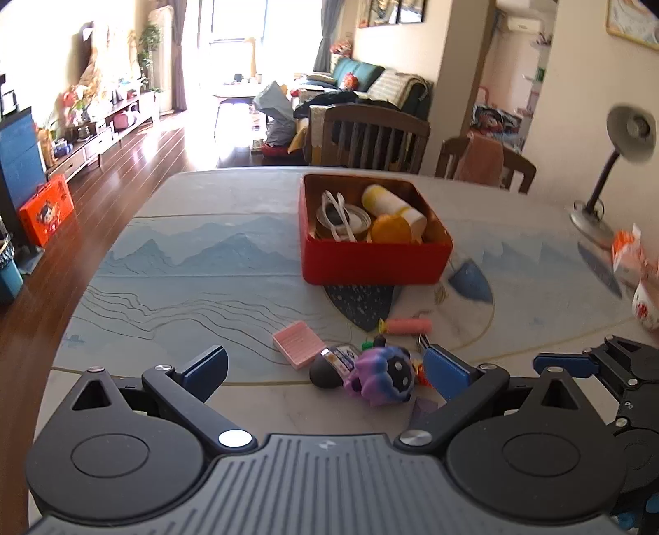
- Tell me which of the surface at x=125, y=212 and the surface at x=385, y=46 sits nearer to the lens.
- The surface at x=125, y=212
- What's the as-the-crow-flies distance from the surface at x=385, y=46 to the surface at x=380, y=168, in m?
- 2.18 meters
- Which is the far one, the surface at x=295, y=418 or the surface at x=392, y=161?
- The surface at x=392, y=161
- Find the depth of the surface at x=491, y=268. Give it in m.
- 0.43 meters
- Depth reading at the surface at x=146, y=158, in m?
- 2.46 meters
- What's the spatial distance between the surface at x=295, y=418 and the surface at x=491, y=268, in m?
- 0.36 meters
- Please report the distance between the lens and the surface at x=380, y=168. Give it in m.
- 1.31 meters
- Checking: how far is the surface at x=392, y=161 from the surface at x=125, y=212, in m?
- 1.74 meters
